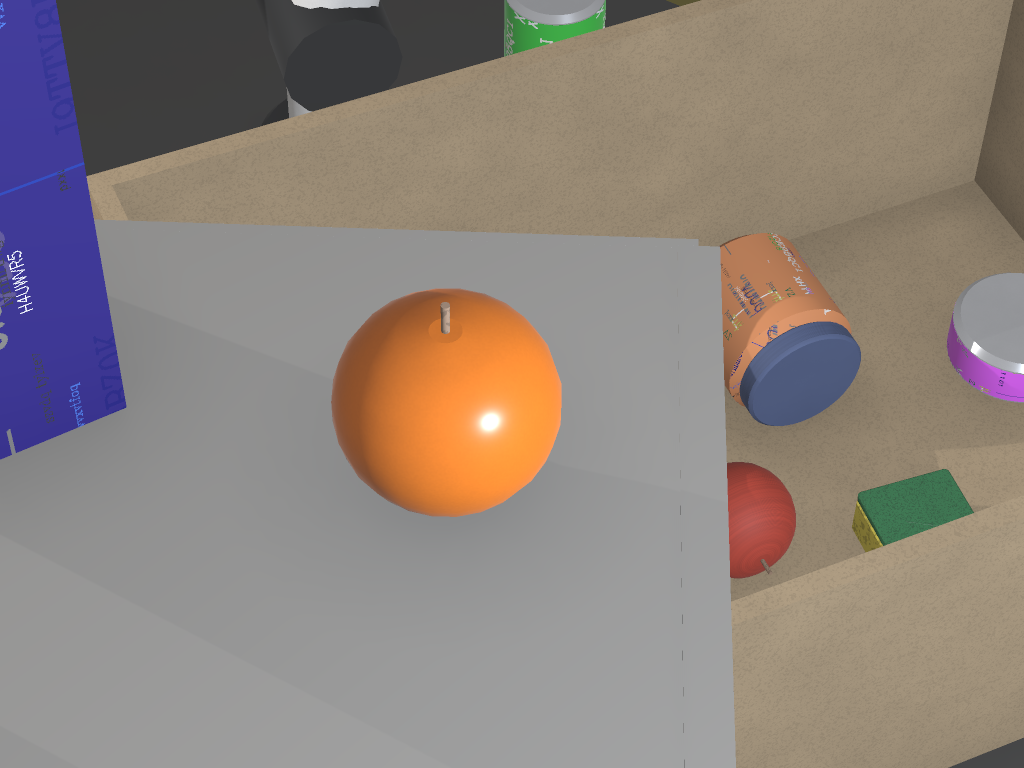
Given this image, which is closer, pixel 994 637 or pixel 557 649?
pixel 557 649

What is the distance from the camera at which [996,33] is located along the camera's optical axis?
1488 millimetres

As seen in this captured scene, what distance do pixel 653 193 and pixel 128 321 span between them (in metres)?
0.764

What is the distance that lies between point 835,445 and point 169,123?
0.517m

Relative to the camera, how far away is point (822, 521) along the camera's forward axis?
4.585 ft

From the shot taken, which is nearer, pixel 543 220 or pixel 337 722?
pixel 337 722

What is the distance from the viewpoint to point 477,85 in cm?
132.9

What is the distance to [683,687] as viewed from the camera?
643 mm

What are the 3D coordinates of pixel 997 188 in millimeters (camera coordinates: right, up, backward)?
(320, 129, -1563)

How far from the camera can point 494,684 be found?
2.112 feet

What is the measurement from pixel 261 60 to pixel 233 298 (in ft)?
3.130

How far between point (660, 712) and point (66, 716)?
0.524 feet

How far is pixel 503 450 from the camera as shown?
0.645 meters

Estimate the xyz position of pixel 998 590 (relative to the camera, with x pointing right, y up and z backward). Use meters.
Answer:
(0.240, -0.102, -1.168)

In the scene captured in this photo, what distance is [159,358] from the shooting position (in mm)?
720

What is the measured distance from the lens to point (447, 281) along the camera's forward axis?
74.3cm

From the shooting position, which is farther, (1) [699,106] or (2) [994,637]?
(1) [699,106]
